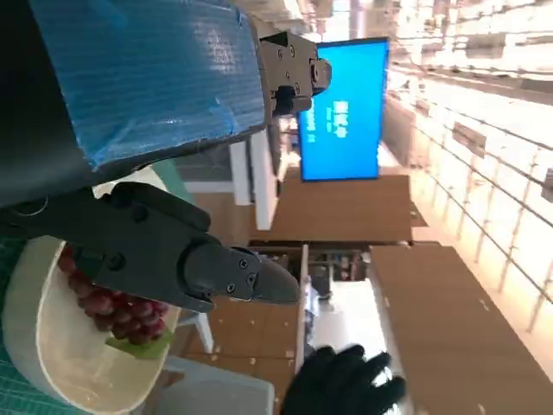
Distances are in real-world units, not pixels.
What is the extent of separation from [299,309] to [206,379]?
152.7 centimetres

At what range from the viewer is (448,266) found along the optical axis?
2.735m

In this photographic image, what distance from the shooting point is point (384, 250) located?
9.801ft

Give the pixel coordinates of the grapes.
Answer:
(111, 305)

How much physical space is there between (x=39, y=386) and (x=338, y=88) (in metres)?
1.195

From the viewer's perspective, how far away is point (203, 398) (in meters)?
1.020

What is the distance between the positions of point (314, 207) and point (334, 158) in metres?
2.085

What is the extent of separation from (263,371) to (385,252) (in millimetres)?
1503

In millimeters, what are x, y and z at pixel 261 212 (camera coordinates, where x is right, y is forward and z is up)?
(-54, 1334, -10)

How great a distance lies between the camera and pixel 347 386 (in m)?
0.331

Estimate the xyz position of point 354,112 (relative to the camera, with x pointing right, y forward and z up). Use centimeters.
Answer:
(29.6, 126.0, 36.0)

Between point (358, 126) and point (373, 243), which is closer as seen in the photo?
point (358, 126)

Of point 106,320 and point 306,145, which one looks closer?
point 106,320

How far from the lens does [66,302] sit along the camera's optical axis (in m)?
0.311

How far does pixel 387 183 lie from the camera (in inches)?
137.11

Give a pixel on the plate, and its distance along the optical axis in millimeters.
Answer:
(52,346), 291 millimeters

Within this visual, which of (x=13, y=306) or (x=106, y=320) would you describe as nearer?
(x=13, y=306)

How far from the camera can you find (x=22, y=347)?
0.755 feet

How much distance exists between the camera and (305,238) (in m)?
3.318
